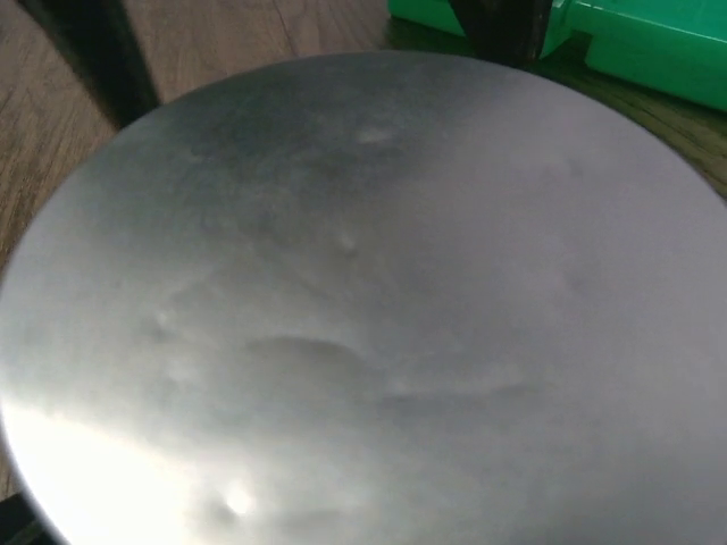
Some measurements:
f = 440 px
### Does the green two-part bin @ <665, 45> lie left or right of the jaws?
right

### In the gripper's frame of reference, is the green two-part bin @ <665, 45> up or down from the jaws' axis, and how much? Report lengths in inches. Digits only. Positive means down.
-3.1

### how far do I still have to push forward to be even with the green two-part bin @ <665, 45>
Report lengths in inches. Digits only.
4.9

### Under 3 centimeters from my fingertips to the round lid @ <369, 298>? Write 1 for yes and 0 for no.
0

